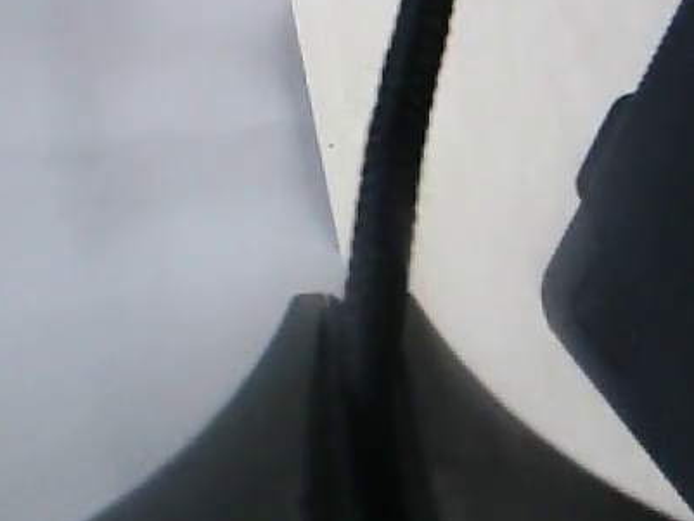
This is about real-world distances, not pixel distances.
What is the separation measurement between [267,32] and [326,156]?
7.4 cm

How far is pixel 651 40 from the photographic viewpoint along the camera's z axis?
23.7cm

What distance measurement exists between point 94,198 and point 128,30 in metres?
0.083

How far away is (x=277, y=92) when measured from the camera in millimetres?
433

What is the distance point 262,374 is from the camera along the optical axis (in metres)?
0.093

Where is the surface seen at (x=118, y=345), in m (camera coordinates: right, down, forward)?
(-0.101, 0.037, 0.385)

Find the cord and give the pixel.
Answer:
(407, 78)

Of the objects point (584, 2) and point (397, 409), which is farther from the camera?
point (584, 2)

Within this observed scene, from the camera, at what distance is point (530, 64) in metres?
0.284

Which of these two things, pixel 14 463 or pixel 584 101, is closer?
pixel 584 101

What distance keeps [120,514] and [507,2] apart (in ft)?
0.844

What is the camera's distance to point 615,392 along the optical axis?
0.192 m

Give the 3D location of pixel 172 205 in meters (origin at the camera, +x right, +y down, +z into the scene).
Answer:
(-0.082, -0.026, 0.401)

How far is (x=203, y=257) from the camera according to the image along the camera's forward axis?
15.98 inches

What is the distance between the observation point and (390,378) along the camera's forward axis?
9.2cm

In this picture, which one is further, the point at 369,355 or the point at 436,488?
the point at 369,355

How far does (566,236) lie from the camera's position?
0.198 metres
